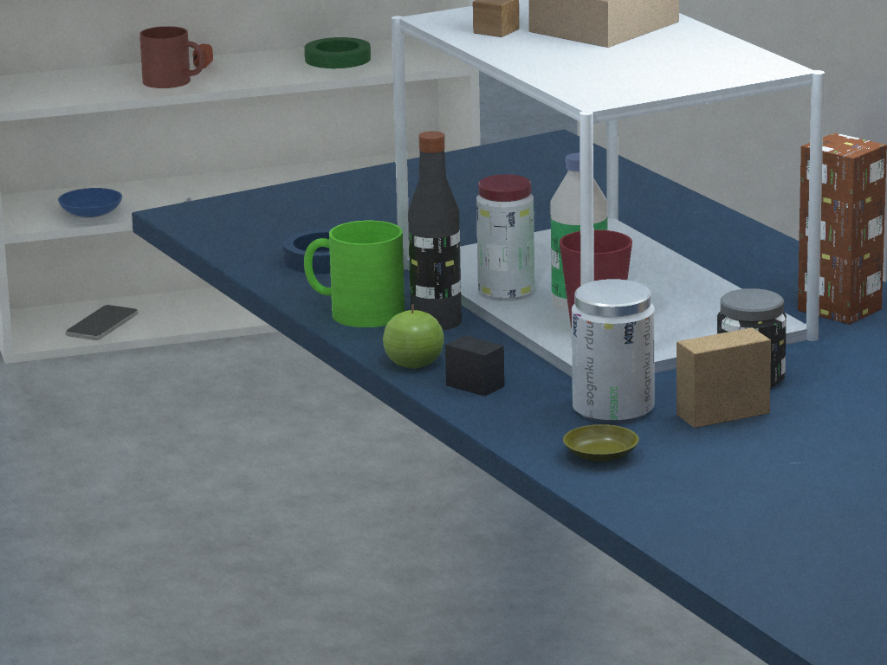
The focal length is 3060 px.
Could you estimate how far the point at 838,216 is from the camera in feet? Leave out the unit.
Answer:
11.7
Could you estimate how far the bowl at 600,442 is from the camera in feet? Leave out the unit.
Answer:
10.7
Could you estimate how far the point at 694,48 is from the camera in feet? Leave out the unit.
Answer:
11.6
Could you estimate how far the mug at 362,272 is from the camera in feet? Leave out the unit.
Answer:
11.8
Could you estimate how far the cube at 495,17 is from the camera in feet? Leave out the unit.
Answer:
11.8
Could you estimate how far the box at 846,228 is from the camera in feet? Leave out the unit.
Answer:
11.6
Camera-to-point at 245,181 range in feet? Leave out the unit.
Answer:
17.7
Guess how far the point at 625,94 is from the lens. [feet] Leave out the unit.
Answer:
11.0
